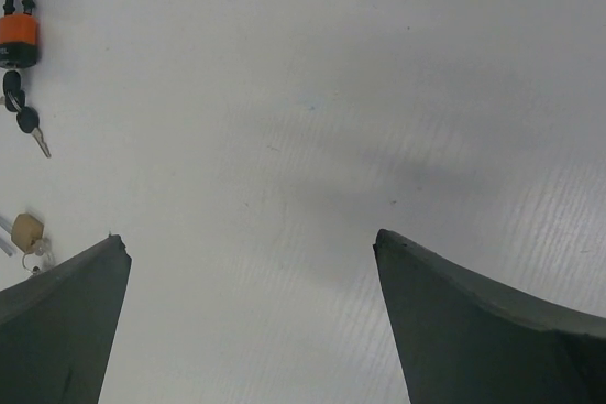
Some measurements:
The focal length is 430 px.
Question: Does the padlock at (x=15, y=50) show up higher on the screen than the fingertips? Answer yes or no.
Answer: Yes.

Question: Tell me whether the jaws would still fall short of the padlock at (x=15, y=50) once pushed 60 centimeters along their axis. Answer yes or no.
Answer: No

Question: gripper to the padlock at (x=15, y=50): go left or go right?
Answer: That's left.

